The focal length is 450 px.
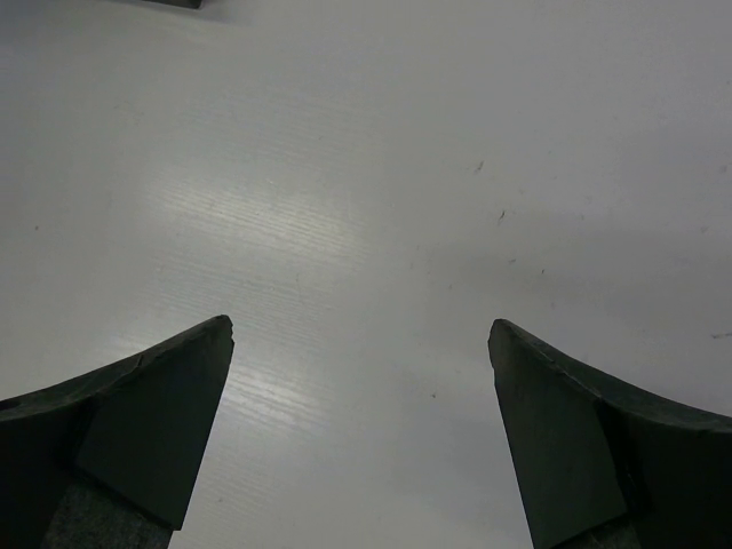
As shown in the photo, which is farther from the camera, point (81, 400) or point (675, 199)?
point (675, 199)

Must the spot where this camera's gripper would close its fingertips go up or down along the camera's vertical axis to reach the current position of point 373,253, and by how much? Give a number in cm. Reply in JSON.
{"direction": "up", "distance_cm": 3.1}

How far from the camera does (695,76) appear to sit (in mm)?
280

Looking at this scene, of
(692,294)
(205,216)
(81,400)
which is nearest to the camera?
(81,400)

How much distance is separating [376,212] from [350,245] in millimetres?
28

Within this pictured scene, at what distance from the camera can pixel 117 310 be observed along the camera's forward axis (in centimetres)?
32.5

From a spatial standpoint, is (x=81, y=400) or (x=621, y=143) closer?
(x=81, y=400)

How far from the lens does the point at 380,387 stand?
11.54 inches

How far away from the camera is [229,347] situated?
0.15 m

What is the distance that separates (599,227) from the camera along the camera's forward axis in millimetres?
281

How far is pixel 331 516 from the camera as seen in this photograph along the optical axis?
0.956 feet

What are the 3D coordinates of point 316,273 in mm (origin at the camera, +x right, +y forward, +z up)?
(-40, 305, -1)

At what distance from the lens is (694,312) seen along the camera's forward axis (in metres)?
0.27

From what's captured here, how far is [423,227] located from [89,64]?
28.9cm

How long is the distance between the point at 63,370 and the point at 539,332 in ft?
1.11

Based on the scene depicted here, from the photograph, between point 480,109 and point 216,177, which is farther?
point 216,177

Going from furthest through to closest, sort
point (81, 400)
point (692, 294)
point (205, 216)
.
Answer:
point (205, 216) → point (692, 294) → point (81, 400)

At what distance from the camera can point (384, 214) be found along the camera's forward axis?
0.30 metres

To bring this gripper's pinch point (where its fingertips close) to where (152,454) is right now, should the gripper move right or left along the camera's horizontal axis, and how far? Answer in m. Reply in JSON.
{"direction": "left", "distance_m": 0.044}

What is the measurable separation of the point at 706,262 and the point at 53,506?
1.066ft

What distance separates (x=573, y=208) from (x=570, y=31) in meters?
0.12

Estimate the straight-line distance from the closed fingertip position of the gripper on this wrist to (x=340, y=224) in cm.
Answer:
16.5

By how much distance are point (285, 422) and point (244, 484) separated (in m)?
0.05

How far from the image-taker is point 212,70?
32.9cm

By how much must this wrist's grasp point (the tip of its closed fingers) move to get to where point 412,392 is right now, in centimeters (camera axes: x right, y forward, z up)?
(2.9, 14.1, -5.9)

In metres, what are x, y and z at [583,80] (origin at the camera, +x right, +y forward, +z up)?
(0.135, 0.289, 0.124)

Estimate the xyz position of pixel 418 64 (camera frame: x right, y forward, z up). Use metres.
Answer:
(0.029, 0.306, 0.142)
